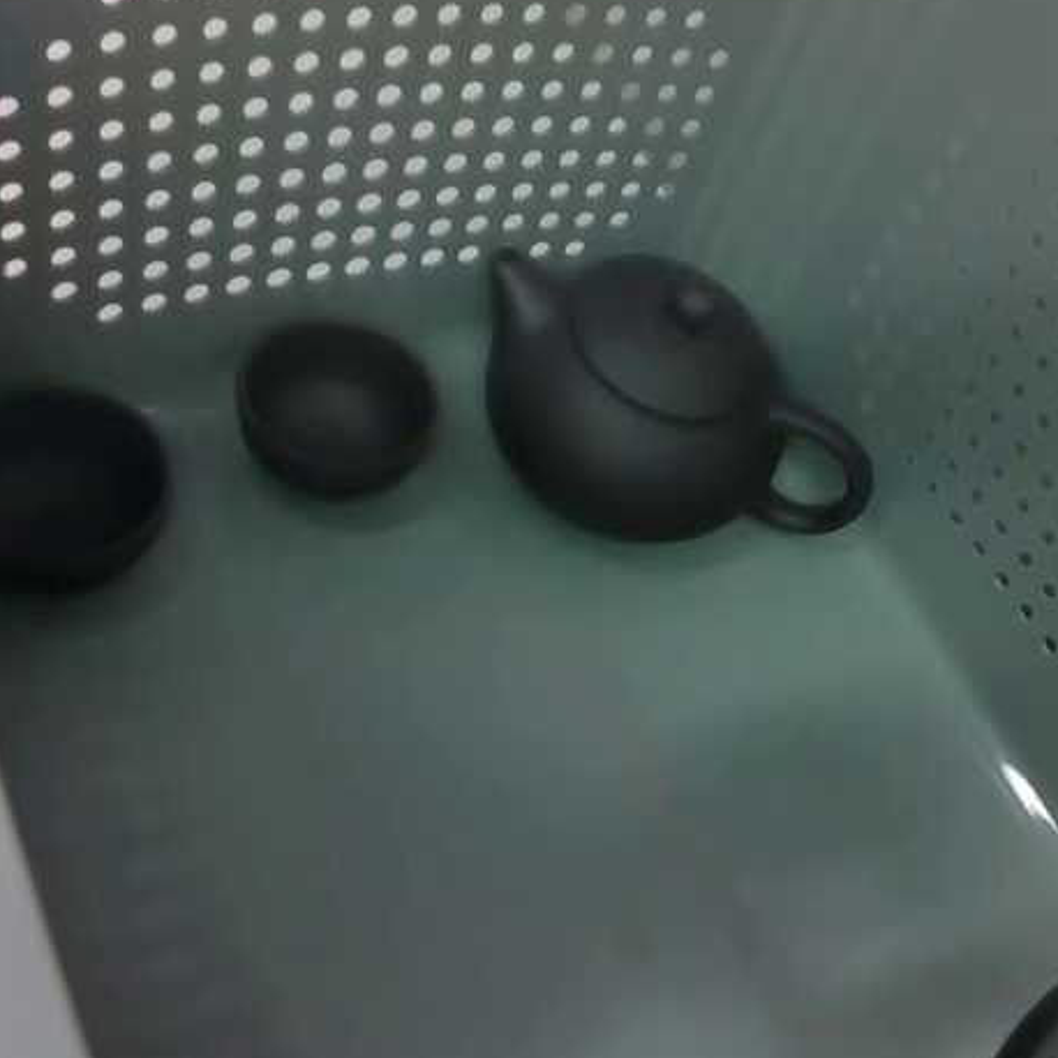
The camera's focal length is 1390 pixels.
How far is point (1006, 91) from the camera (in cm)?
31.1
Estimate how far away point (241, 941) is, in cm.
27.7
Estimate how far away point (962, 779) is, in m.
0.35
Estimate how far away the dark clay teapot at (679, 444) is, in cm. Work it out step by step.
Real span ≈ 6.7 cm
Edge pixels: (677, 540), (683, 267)
Span in the image = sqrt((683 - 677)^2 + (540 - 267)^2) = 273 px
Distance from the camera = focal length * real span / span in the image = 1390 * 6.7 / 273 = 34.1 cm
